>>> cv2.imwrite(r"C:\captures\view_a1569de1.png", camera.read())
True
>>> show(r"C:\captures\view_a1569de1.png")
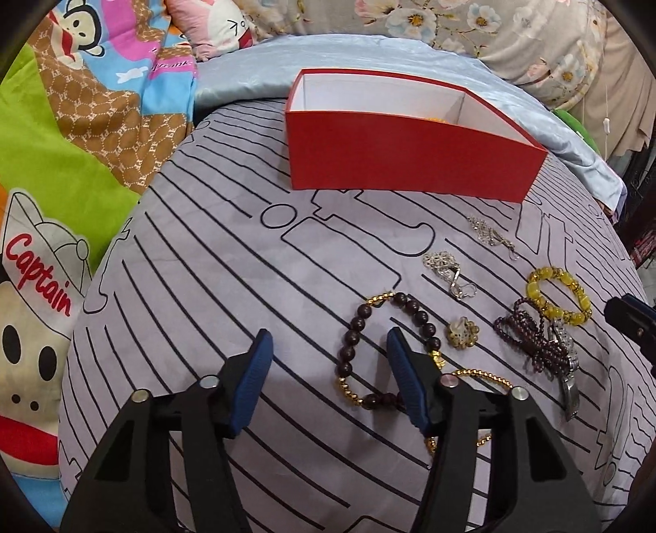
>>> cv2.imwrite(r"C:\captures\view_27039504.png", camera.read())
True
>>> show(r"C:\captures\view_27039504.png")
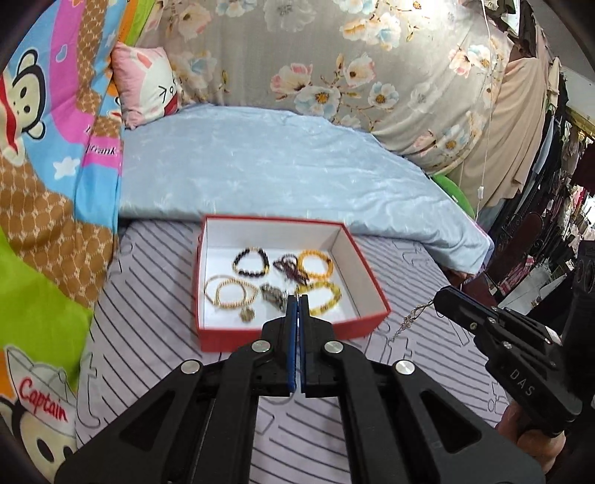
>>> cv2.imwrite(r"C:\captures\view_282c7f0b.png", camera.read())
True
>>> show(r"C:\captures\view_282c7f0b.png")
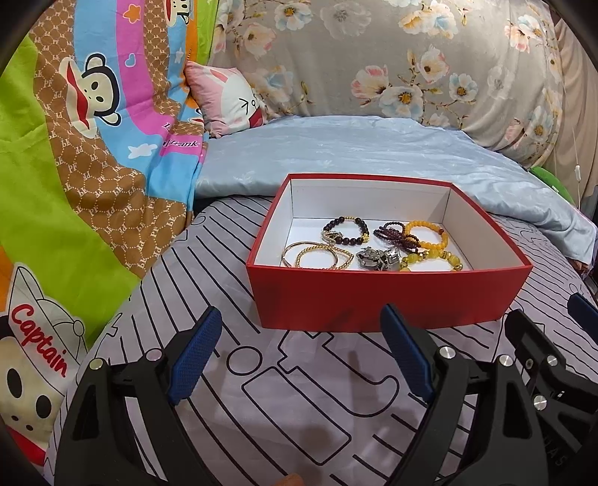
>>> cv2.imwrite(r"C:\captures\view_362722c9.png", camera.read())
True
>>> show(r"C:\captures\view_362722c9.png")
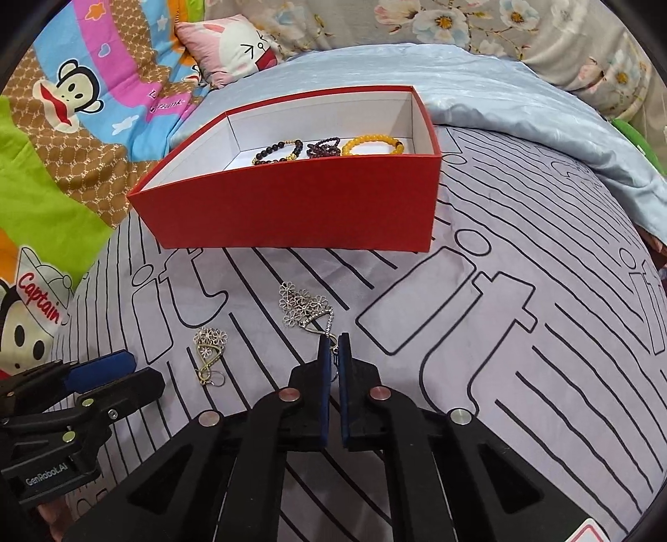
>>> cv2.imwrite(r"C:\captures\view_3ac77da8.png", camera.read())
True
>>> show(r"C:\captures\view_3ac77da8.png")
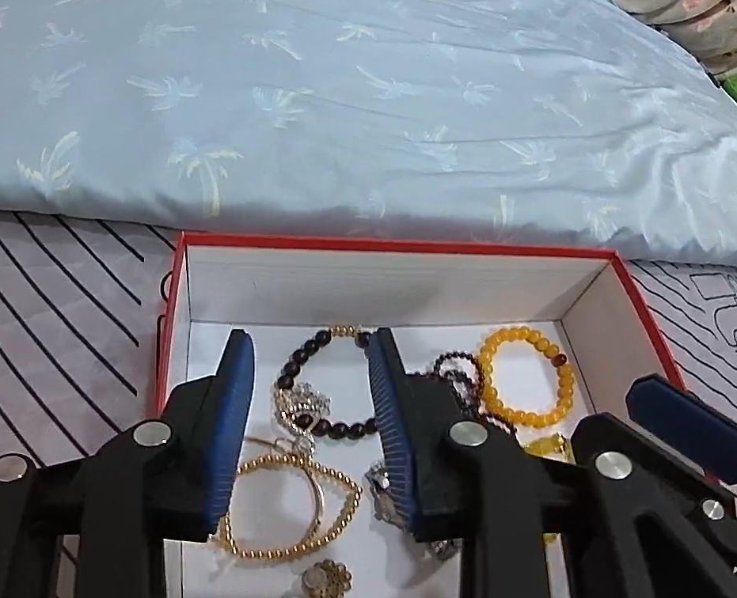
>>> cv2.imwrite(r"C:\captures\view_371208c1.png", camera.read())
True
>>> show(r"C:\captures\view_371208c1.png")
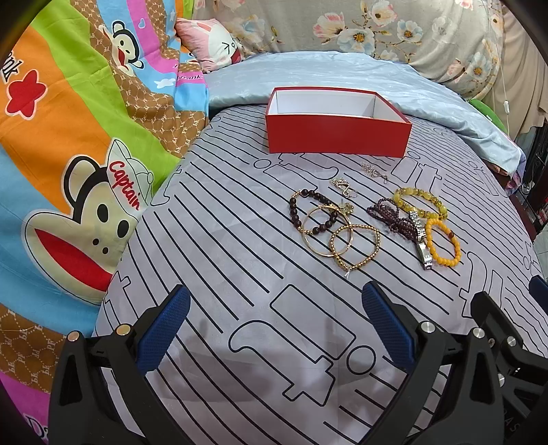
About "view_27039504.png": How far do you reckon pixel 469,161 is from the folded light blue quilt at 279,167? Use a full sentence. The distance of pixel 469,161 from the folded light blue quilt at 279,167 is about 1219 mm.
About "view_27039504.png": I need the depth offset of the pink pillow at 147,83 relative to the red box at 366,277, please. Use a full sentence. With the red box at 366,277 set to zero depth, the pink pillow at 147,83 sits at 209 mm.
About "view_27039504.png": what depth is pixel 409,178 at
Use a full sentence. The distance between the camera and pixel 409,178 comes out to 893 mm.
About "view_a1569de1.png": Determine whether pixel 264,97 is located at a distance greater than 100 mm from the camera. Yes
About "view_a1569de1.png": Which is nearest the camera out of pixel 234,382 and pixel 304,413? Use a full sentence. Checking pixel 234,382 against pixel 304,413, the one with less depth is pixel 234,382.
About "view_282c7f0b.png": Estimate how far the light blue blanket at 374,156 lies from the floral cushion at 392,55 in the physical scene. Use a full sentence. Between the floral cushion at 392,55 and the light blue blanket at 374,156, the distance is 733 mm.
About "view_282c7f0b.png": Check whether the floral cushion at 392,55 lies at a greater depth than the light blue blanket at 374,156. Yes
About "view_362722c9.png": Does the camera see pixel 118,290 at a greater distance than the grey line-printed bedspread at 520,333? Yes
